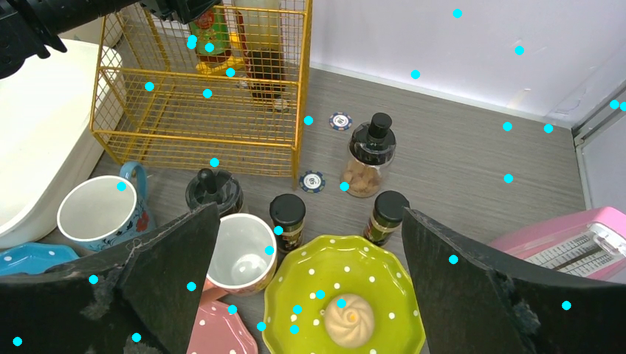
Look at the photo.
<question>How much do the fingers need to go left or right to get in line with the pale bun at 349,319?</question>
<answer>4.2 cm to the right</answer>
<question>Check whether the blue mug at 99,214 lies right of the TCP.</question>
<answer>nope</answer>
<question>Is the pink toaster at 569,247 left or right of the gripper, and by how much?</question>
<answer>23.5 cm to the right</answer>
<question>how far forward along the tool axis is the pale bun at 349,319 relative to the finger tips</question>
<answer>approximately 2.2 cm</answer>
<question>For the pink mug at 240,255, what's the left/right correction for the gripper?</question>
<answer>9.5 cm to the left</answer>
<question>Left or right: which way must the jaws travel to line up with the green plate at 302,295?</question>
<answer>left</answer>
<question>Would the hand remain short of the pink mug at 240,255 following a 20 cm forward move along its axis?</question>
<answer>nope</answer>
